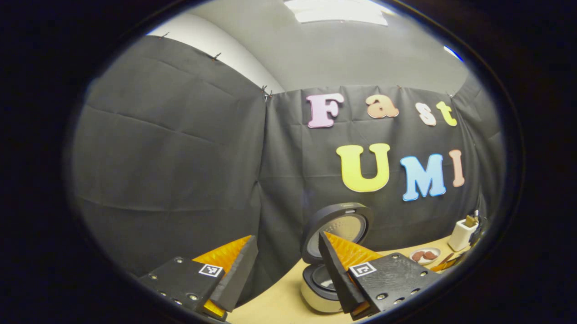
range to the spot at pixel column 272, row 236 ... 35.3 inches.
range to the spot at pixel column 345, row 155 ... 34.8 inches.
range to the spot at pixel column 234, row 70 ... 37.0 inches.
